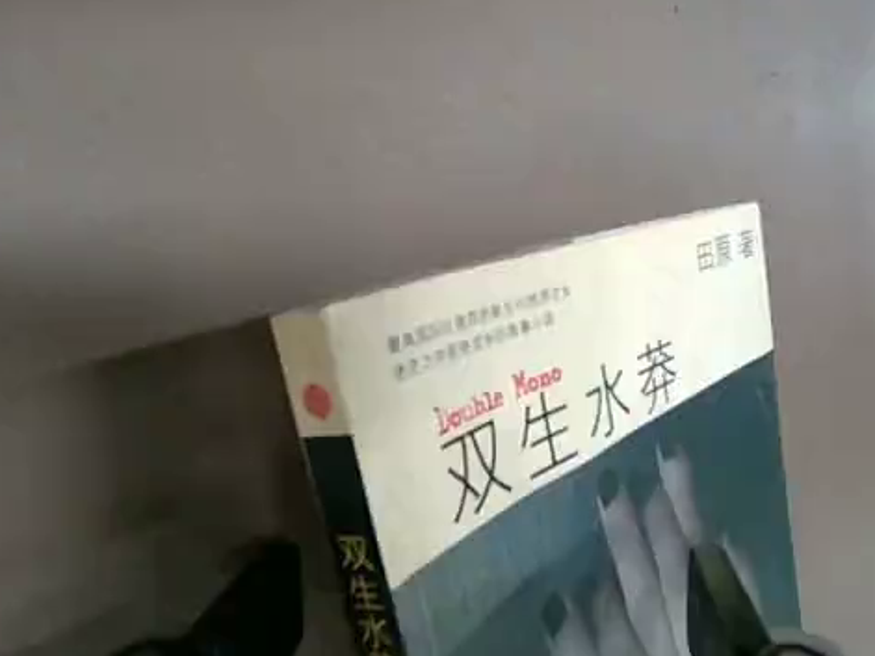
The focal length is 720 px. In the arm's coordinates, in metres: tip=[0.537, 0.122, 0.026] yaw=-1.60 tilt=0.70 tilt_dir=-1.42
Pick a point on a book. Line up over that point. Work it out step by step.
Book: at (539, 433)
Spot straight below the gripper: (498, 561)
Offset right in the picture: about 0.007 m
Offset up in the picture: about 0.027 m
Picture right, in the arm's axes = (cos(yaw), sin(yaw)) = (cos(-1.60), sin(-1.60)) = (-0.029, -1.000)
Picture up, in the arm's axes = (-sin(yaw), cos(yaw)) = (1.000, -0.029)
Move = offset right * picture right + offset up * picture up = 0.007 * (-0.029, -1.000) + 0.027 * (1.000, -0.029) = (0.027, -0.008) m
Target = tip + move = (0.537, 0.122) + (0.027, -0.008) = (0.564, 0.114) m
Length of the move = sqrt(0.027^2 + (-0.008)^2) = 0.028 m
Lined up to begin with (within 0.02 m)? 0.028 >= 0.02, so no
